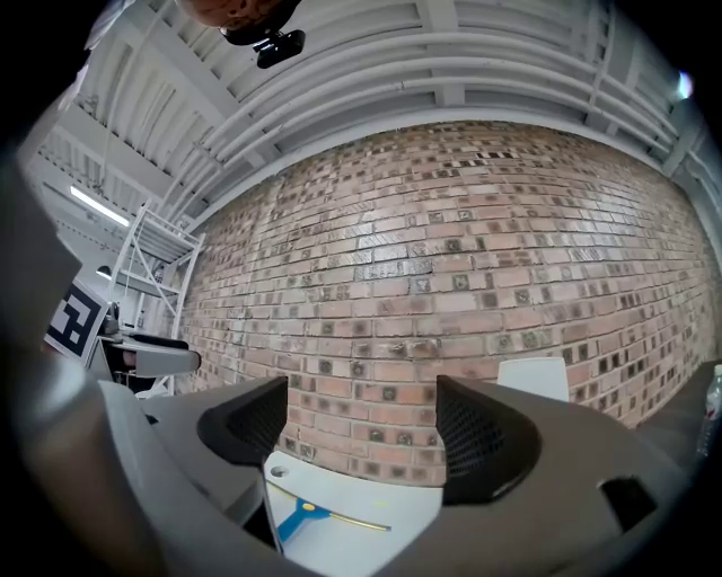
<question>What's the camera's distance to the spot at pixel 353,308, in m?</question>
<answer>about 0.549 meters</answer>
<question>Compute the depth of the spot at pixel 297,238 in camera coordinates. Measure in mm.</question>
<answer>about 752 millimeters</answer>
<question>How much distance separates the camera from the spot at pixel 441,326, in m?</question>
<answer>about 0.448 meters</answer>
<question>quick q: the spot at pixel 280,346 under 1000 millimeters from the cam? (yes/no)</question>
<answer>yes</answer>
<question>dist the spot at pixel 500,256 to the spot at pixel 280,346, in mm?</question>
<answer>about 827 millimeters</answer>
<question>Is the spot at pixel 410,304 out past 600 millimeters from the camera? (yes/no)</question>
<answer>no</answer>
